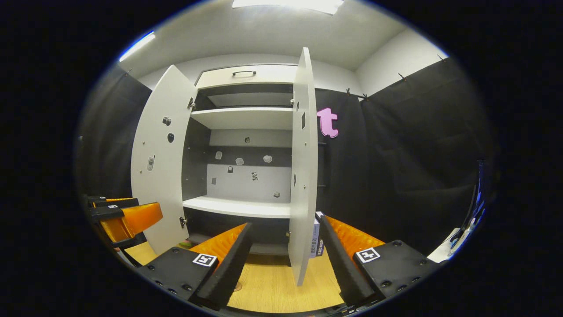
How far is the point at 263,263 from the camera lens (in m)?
0.528

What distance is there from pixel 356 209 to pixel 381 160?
492 mm

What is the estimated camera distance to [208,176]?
0.759m

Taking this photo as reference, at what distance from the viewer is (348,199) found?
0.987 meters

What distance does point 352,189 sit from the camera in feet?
3.278

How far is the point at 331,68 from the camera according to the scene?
1892 millimetres

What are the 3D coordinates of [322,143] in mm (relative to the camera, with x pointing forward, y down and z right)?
(1042, -157, 311)

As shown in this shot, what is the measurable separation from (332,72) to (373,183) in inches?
84.54

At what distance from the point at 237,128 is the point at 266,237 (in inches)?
28.20

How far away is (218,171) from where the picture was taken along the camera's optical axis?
2.529ft

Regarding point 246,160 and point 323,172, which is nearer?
point 246,160

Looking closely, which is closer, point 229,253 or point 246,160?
point 229,253

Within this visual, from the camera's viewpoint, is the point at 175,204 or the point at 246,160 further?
the point at 246,160

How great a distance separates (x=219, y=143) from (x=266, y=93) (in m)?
0.430

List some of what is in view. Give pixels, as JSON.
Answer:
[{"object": "small labelled box", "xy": [315, 237]}]

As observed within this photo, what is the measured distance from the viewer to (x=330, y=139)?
1053 mm

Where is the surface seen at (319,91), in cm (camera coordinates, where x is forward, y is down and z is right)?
(115.5, -75.3, 35.6)

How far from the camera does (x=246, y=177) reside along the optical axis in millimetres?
784
